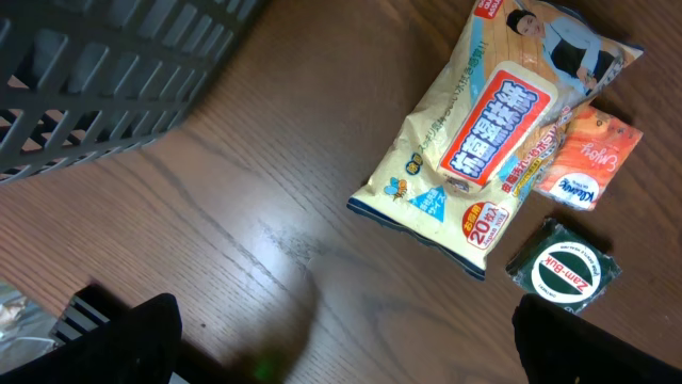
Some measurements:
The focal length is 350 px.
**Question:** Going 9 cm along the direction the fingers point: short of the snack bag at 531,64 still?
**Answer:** Yes

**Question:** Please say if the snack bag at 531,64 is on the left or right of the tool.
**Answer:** Right

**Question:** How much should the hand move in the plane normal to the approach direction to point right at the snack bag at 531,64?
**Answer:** 13.1 cm right, then 4.7 cm up

